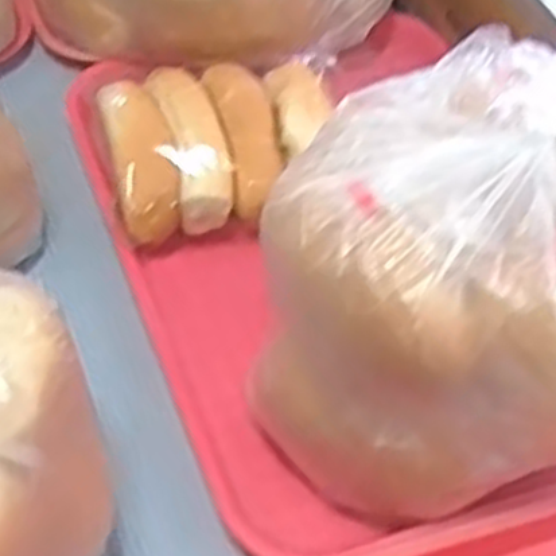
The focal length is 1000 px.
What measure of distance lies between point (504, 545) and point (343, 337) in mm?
156

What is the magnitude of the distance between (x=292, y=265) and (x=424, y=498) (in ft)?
0.458

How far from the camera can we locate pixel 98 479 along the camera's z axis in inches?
18.95

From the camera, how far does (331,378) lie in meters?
0.514

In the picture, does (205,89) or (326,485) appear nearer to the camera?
(326,485)

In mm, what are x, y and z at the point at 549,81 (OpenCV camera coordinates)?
(137, -100, 522)

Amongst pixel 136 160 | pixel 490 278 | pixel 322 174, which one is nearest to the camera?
pixel 490 278

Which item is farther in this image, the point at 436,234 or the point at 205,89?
the point at 205,89

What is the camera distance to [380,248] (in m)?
0.479

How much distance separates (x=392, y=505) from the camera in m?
0.541

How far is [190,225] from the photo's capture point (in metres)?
0.651

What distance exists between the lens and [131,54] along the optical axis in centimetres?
74.2

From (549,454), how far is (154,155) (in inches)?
11.65

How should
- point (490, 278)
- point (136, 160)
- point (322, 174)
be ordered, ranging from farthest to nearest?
point (136, 160) → point (322, 174) → point (490, 278)

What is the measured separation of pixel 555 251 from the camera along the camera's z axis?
47.4 centimetres

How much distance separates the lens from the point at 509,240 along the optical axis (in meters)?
0.472

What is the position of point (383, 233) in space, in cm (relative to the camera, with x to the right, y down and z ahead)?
(4.9, -2.1, 48.0)

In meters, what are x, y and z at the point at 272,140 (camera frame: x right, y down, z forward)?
(-0.004, -0.093, 0.678)

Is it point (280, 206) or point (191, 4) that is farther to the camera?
point (191, 4)

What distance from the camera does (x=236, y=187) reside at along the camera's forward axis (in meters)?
0.664

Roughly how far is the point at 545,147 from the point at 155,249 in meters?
0.262

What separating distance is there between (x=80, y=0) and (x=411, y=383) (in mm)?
402

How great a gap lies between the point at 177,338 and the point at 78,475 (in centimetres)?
18.5
